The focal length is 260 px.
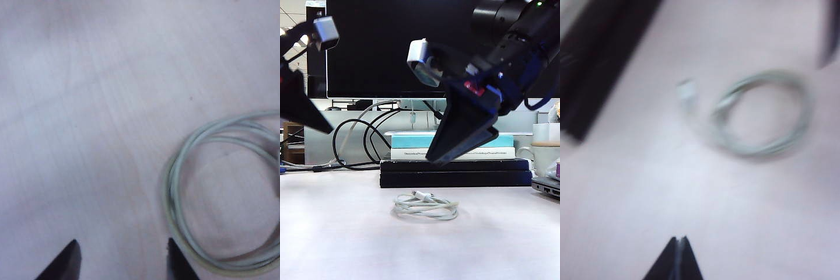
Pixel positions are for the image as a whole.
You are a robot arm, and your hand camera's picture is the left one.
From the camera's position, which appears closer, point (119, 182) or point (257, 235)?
point (257, 235)

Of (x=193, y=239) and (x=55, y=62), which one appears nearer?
(x=193, y=239)

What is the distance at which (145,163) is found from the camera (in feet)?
0.60

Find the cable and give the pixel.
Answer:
(174, 181)

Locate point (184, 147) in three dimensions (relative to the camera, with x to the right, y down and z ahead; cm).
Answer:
(3.0, 0.5, 17.5)

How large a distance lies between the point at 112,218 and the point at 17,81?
5.50 inches

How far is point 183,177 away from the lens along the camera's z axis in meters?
0.17

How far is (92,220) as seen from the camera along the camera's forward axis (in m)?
0.18

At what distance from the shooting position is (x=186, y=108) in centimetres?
18.4

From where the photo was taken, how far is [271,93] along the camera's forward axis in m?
0.17

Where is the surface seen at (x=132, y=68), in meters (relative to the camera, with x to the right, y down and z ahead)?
(-0.006, -0.054, 0.202)

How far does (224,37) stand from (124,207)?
0.457 feet

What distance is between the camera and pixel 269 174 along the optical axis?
0.16 meters

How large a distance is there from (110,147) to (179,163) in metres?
0.05

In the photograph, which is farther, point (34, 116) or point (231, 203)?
point (34, 116)

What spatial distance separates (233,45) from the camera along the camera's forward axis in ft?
0.61

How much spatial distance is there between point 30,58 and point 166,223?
17.5cm

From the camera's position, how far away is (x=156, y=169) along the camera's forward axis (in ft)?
0.59
